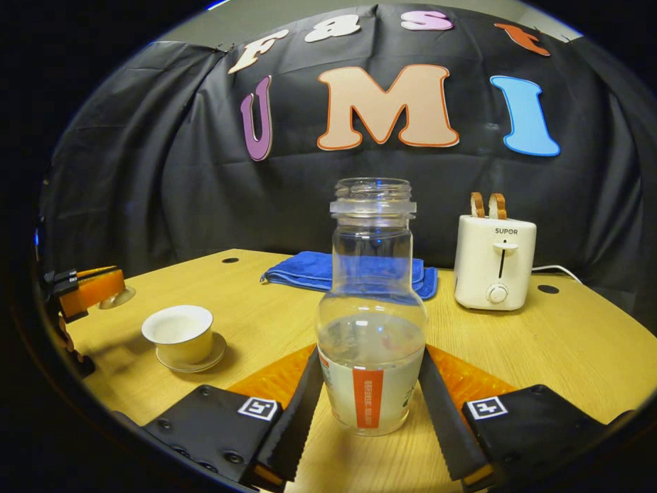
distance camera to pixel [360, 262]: 88 mm.
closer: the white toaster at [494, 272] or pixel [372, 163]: The white toaster at [494, 272].
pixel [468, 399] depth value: 61 mm.
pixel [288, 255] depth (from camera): 705 mm.
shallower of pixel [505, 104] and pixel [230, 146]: Pixel [505, 104].
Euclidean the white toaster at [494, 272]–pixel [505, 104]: 466 mm.
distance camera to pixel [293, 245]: 683 mm.
